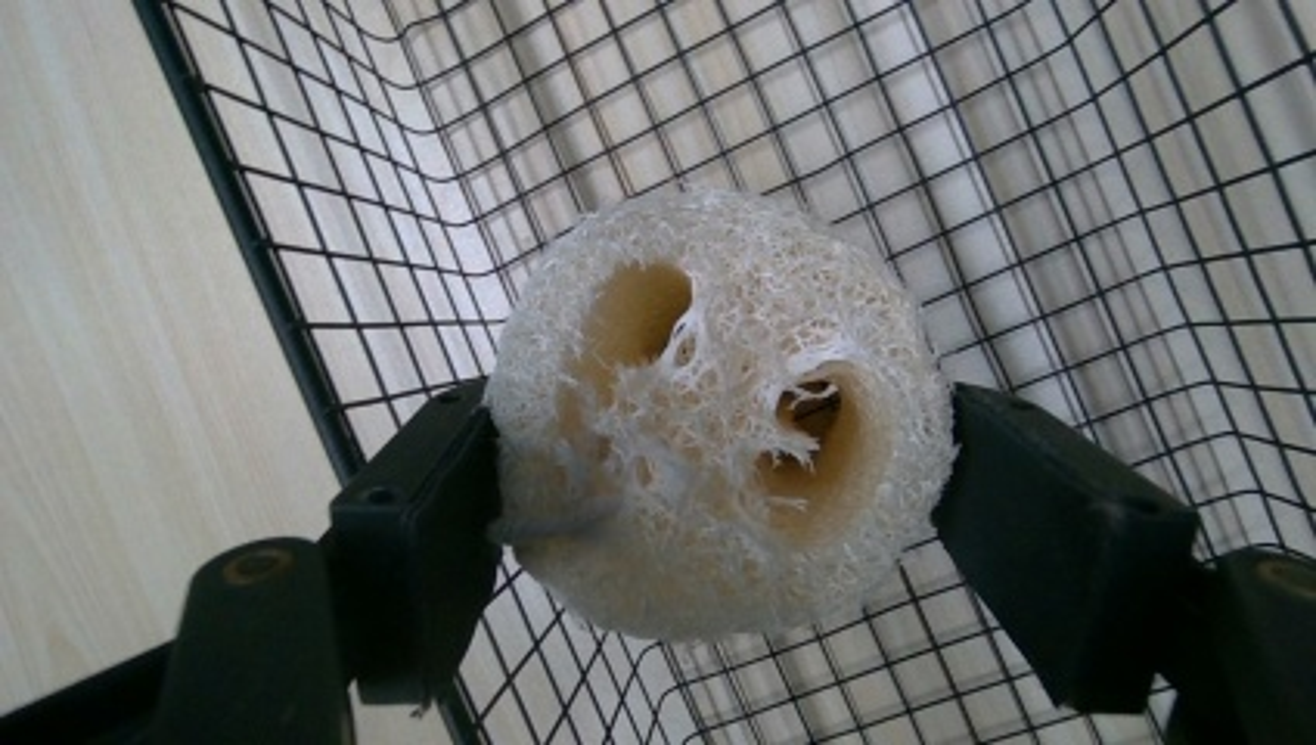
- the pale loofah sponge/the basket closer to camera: the pale loofah sponge
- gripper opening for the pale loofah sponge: 52mm
